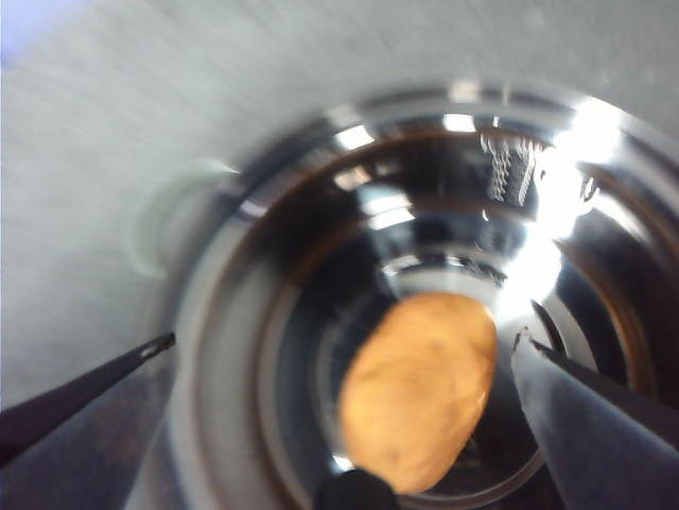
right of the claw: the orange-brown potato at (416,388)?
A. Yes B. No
A.
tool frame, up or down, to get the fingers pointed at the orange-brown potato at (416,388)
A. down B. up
A.
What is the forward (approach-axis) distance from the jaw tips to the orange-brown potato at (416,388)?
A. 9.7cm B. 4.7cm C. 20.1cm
B.
